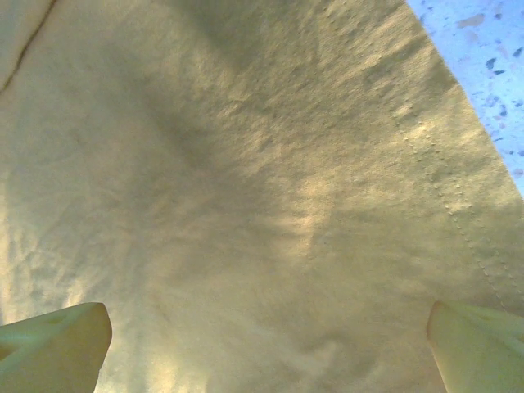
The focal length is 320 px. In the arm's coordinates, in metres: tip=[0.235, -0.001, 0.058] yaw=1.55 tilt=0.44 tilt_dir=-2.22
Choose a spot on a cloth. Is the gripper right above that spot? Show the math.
Cloth: pixel (266, 178)
Where the gripper would land: (308, 257)
Offset right in the image ≈ -0.019 m
Offset up in the image ≈ 0.034 m
Image right, in the arm's axes = (cos(yaw), sin(yaw)) = (cos(1.55), sin(1.55)) = (0.021, 1.000)
Image up, in the arm's axes = (-sin(yaw), cos(yaw)) = (-1.000, 0.021)
Move = offset right * image right + offset up * image up = -0.019 * (0.021, 1.000) + 0.034 * (-1.000, 0.021) = (-0.034, -0.018) m
Goal = tip + move = (0.235, -0.001) + (-0.034, -0.018) = (0.201, -0.019) m
Length of the move = sqrt((-0.034)^2 + (-0.018)^2) = 0.038 m
Lined up (within 0.02 m)? 0.038 >= 0.02, so no
